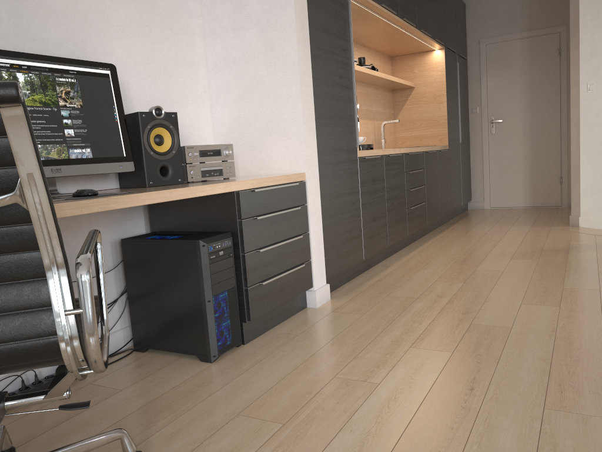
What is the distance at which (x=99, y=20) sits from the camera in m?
2.35

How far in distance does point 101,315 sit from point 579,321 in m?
2.07

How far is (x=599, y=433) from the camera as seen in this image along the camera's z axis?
147 cm

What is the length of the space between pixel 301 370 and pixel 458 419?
665 millimetres

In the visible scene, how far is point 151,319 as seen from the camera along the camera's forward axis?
233cm

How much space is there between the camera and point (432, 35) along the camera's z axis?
5150 mm

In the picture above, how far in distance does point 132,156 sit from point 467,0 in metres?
5.66

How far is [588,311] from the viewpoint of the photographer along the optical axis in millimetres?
2506

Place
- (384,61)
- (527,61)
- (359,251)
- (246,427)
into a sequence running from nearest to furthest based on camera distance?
(246,427)
(359,251)
(384,61)
(527,61)

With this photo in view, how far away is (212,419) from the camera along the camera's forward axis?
1710 mm

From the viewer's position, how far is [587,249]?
3.89m

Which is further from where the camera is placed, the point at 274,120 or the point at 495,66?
the point at 495,66

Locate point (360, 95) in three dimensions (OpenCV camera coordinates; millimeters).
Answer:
(579, -1263, 5059)

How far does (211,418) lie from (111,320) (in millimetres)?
922

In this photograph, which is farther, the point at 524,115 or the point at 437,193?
the point at 524,115

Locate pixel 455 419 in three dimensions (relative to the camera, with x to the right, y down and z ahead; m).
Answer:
(0.47, 0.59, 1.60)

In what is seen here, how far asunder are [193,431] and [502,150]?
5951 millimetres

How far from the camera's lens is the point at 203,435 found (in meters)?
1.61

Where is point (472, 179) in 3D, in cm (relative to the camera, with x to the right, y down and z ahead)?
(225, -60, 682)

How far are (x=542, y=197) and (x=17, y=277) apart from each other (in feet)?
21.3

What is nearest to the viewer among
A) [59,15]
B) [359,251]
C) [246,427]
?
[246,427]

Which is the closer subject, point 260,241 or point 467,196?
point 260,241

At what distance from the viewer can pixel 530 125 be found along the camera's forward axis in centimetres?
640
